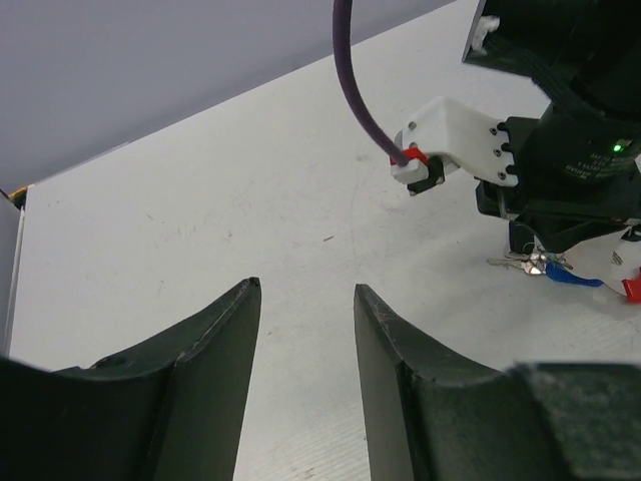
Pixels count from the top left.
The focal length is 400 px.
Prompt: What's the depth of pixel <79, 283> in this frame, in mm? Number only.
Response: 499

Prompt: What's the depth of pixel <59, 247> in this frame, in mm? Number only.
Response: 549

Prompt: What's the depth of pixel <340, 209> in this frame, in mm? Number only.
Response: 467

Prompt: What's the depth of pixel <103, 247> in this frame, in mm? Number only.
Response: 527

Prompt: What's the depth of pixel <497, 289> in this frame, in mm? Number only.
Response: 368

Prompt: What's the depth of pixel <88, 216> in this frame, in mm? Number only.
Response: 572

